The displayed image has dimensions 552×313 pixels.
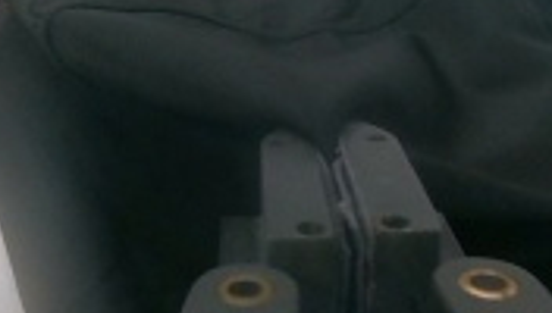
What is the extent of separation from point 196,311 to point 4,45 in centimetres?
19.7

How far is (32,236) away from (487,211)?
0.412 ft

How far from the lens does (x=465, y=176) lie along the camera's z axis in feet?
0.596

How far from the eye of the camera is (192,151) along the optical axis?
19.7cm

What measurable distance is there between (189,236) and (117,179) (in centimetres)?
3.3

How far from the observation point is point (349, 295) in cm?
9.0

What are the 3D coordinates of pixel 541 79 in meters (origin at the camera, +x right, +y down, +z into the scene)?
(0.078, -0.023, 0.201)

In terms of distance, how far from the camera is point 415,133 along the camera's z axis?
0.194 m

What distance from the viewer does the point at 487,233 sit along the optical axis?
17.5 cm

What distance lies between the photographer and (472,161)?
187 millimetres

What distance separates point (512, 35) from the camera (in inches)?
8.31

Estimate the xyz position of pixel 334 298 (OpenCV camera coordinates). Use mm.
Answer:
(7, 18, 88)

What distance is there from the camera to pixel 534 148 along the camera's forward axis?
18.7cm

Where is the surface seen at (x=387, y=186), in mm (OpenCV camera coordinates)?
(16, 4, 97)

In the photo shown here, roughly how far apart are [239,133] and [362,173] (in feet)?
0.301

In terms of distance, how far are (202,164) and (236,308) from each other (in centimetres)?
12.5

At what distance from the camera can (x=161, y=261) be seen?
18.5 cm
